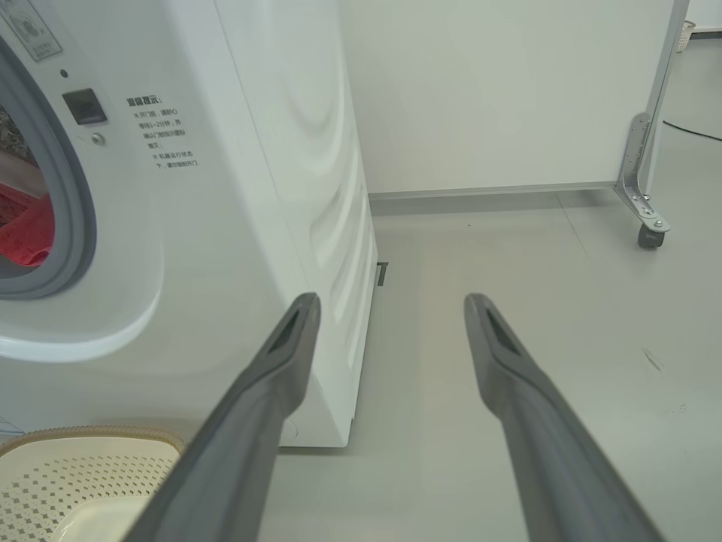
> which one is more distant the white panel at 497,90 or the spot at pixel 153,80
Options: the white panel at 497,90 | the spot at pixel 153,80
the white panel at 497,90
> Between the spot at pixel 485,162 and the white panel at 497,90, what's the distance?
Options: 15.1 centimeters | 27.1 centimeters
15.1 centimeters
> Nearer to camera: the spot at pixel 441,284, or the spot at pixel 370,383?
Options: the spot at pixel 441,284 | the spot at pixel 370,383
the spot at pixel 370,383
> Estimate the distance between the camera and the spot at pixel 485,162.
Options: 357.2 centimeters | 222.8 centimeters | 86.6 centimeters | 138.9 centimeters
86.6 centimeters
